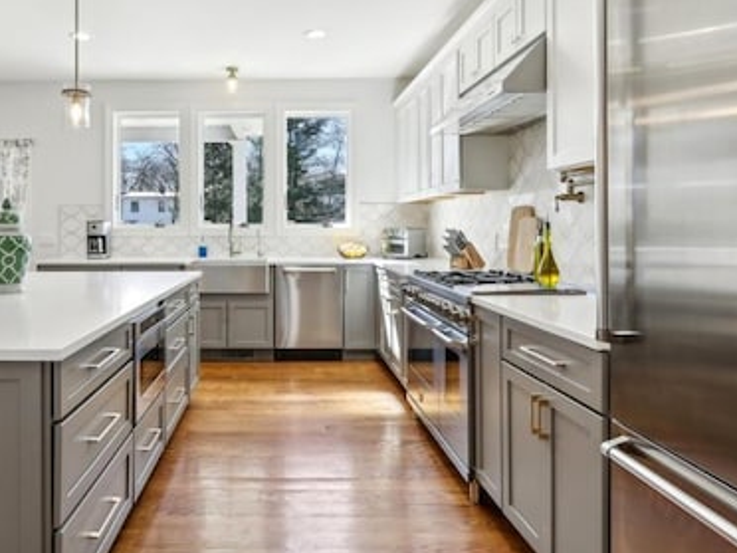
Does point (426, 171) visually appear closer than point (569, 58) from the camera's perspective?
No

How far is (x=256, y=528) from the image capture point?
2295 millimetres

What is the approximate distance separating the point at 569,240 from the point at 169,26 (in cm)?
305

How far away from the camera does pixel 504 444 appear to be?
91.2 inches

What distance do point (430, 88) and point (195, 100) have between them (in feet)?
8.12

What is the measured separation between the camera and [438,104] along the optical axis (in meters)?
4.31

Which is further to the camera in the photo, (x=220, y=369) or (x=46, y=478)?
(x=220, y=369)

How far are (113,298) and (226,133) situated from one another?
12.4 ft

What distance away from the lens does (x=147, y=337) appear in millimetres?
2378

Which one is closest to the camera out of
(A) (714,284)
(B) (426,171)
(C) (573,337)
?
(A) (714,284)

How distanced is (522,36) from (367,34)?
1.95m

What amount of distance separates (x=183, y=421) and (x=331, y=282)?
2.16 m

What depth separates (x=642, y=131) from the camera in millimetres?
1202

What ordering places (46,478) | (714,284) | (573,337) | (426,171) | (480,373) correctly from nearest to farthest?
1. (714,284)
2. (46,478)
3. (573,337)
4. (480,373)
5. (426,171)

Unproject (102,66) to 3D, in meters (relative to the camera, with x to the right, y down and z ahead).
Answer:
(-2.43, -1.92, 4.93)

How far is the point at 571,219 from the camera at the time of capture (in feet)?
10.2

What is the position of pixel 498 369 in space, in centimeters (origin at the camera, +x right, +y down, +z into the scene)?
(46, 34, 235)

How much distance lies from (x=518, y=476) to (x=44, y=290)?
2.11 metres

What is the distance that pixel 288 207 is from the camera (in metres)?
5.88

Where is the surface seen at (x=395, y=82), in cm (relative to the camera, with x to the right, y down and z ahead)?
(25, -196, 591)

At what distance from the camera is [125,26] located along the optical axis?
155 inches

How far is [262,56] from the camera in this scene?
16.0 ft

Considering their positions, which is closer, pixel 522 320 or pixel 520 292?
pixel 522 320
